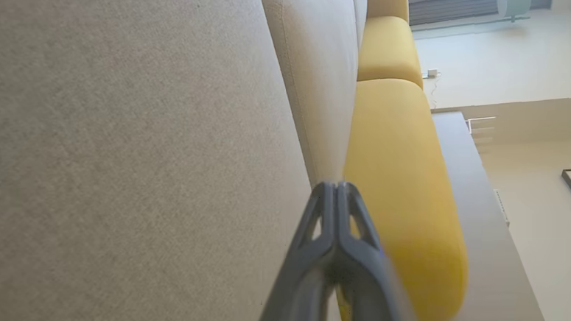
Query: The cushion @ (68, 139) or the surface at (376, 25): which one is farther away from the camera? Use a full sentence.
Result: Of the cushion @ (68, 139) and the surface at (376, 25), the more distant from the viewpoint is the surface at (376, 25).
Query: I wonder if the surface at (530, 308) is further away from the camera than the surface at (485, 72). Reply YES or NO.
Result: NO.
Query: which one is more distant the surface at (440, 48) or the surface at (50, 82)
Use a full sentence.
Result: Between the surface at (440, 48) and the surface at (50, 82), the greater distance from the camera belongs to the surface at (440, 48).
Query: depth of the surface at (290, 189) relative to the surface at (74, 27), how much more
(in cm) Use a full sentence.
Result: Subtracting the depth of the surface at (74, 27) from that of the surface at (290, 189) gives 25.1 cm.
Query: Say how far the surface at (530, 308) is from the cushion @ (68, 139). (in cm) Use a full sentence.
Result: The straight-line distance between the surface at (530, 308) and the cushion @ (68, 139) is 115.7 cm.
